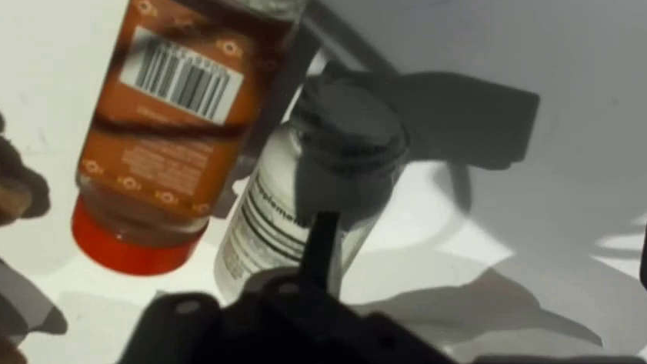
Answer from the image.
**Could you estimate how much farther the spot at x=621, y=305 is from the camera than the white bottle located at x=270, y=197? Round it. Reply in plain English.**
From the camera, the spot at x=621, y=305 is more distant than the white bottle located at x=270, y=197 by 8 cm.

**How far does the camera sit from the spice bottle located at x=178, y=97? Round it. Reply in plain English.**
Relative to the camera, the spice bottle located at x=178, y=97 sits at a depth of 16 cm.

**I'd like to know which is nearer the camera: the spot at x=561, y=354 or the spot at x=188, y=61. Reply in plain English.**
Comparing the spot at x=561, y=354 with the spot at x=188, y=61, the nearer to the camera is the spot at x=188, y=61.

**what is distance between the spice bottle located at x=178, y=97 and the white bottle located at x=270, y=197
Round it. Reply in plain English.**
The Euclidean distance from the spice bottle located at x=178, y=97 to the white bottle located at x=270, y=197 measures 4 cm.

